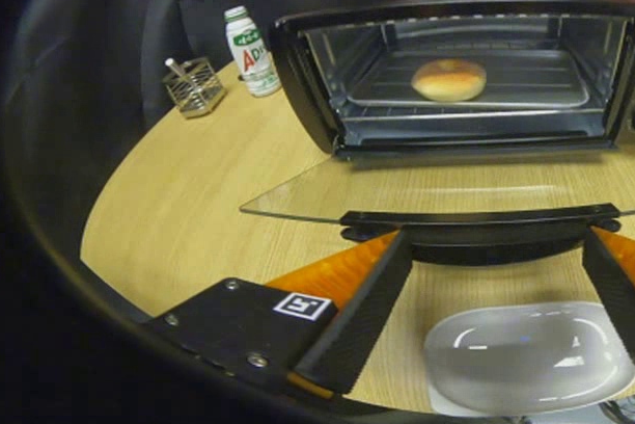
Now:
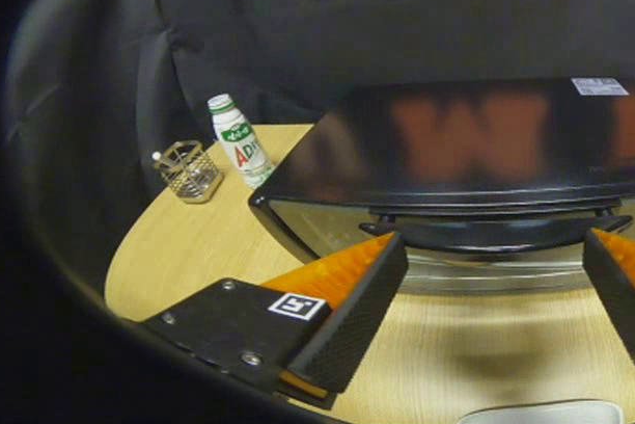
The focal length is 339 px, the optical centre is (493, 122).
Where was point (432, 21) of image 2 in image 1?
out of view
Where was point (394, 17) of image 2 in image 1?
out of view
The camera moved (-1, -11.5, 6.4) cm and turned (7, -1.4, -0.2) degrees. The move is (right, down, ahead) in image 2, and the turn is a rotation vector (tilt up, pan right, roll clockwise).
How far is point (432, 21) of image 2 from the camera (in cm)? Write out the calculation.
Same point in image 1: out of view, so can't triangulate
Depth ≈ 69.1 cm
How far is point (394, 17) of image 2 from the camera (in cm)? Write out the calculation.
Same point in image 1: out of view, so can't triangulate
Depth ≈ 68.6 cm
